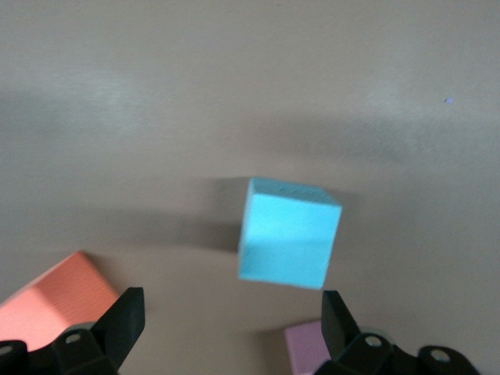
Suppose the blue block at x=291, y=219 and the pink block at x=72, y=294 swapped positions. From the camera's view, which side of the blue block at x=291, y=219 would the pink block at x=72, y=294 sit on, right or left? right
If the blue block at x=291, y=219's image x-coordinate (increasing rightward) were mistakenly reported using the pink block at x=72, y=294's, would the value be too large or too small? too small
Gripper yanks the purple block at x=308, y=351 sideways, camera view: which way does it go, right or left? left
